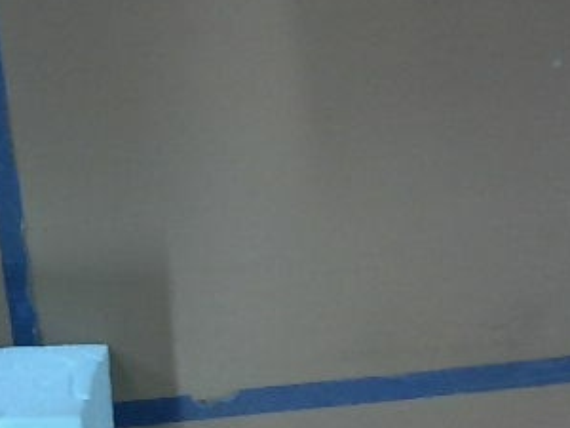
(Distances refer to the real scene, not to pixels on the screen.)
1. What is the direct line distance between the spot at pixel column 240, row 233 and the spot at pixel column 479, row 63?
94mm
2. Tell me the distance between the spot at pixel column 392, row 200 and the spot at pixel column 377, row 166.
13mm
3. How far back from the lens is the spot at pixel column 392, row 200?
295mm
